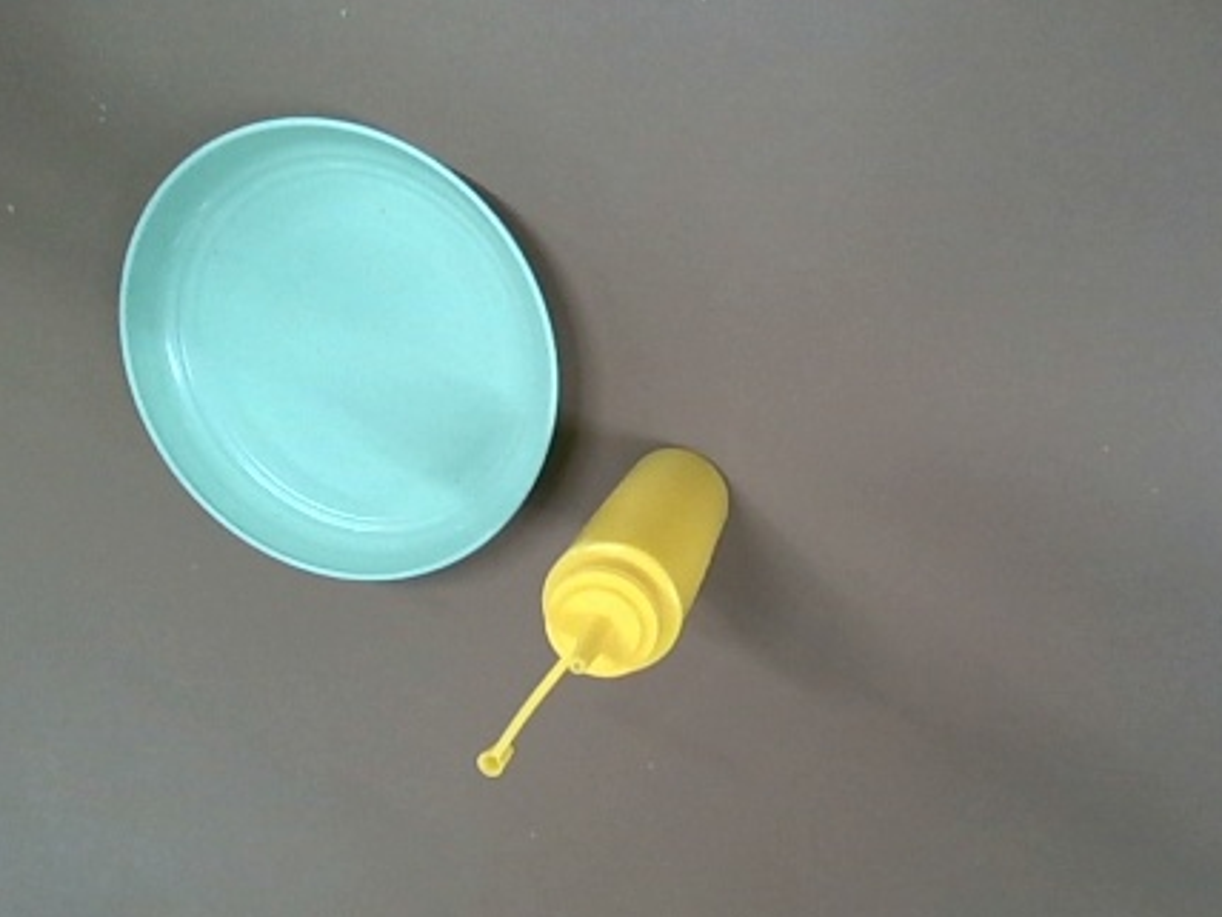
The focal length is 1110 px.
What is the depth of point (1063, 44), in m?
0.41
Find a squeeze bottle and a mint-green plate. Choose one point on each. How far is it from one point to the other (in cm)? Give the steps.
Squeeze bottle: at (623, 584), depth ≈ 36.2 cm
Mint-green plate: at (338, 341), depth ≈ 49.2 cm
Difference across the image ≈ 17.7 cm
Depth difference = 49.2 − 36.2 = 13.0 cm
Straight-line distance = √(difference across the image² + depth difference²) = √(17.7² + 13.0²) = 22.0 cm
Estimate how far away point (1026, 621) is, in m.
0.50
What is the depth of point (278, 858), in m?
0.61
